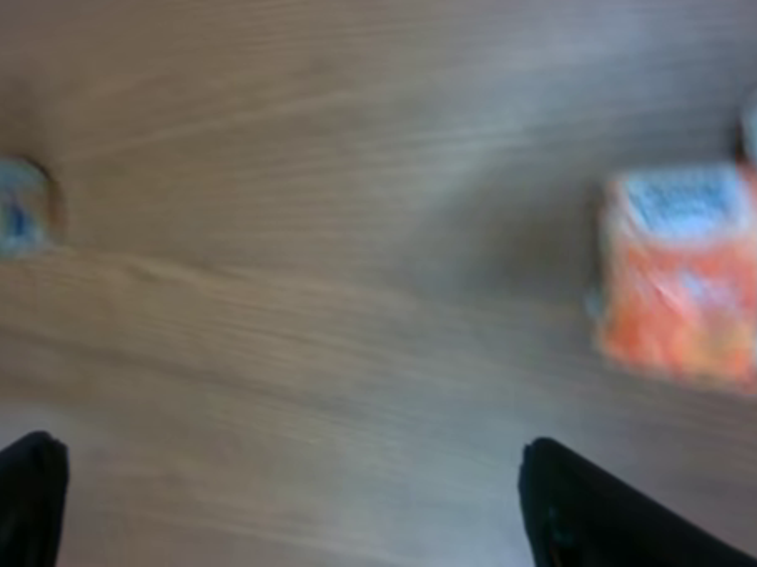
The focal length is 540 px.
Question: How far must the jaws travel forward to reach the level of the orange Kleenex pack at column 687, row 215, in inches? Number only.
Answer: 4.4

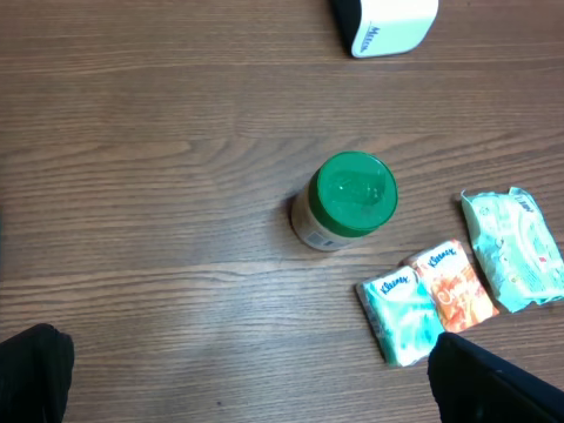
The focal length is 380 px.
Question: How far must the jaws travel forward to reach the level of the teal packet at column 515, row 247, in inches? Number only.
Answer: 9.4

